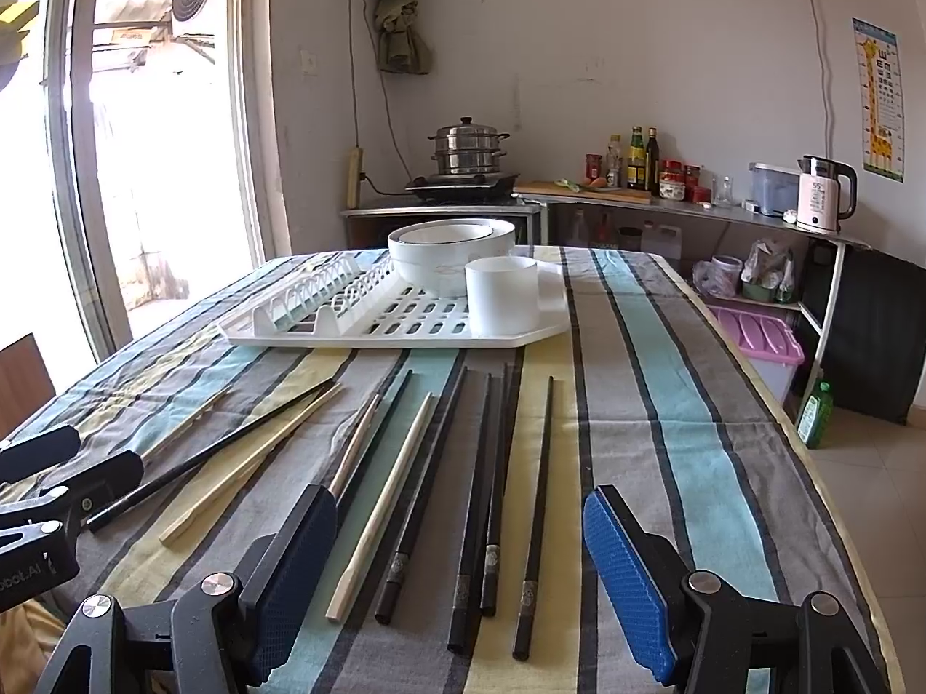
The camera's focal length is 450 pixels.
To move the view from the black chopstick at pixel (x=530, y=585) over to the wooden chopstick at pixel (x=344, y=592), should the frame pan left or right? left
Switching sharp focus from the white cylindrical cup to the black chopstick at pixel (x=530, y=585), should the focus distance move nearer or farther? nearer
Suppose the picture is reflected across a vertical line. Would the wooden chopstick at pixel (x=344, y=592) then sit to the left or right of the black chopstick at pixel (x=530, y=585)? right
In a camera frame with z pointing forward, is the z-offset from the white cylindrical cup to the wooden chopstick at pixel (x=344, y=592) negative or positive? negative
